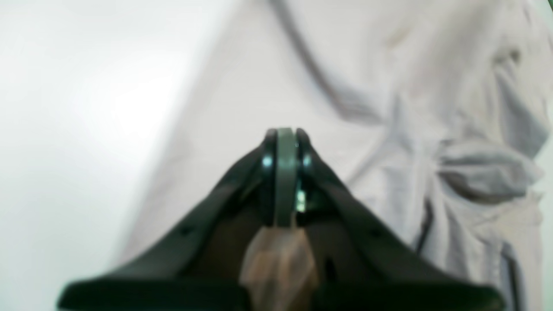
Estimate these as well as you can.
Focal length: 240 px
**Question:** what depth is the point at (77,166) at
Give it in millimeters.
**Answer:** 110 millimeters

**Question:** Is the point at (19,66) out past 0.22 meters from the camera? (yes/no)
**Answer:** no

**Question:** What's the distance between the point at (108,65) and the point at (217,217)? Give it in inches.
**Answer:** 4.2 inches

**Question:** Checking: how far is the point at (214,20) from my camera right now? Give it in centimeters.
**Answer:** 13.7 centimeters

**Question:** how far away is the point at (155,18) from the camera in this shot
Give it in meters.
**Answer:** 0.127 meters

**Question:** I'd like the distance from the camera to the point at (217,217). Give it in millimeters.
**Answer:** 67 millimeters

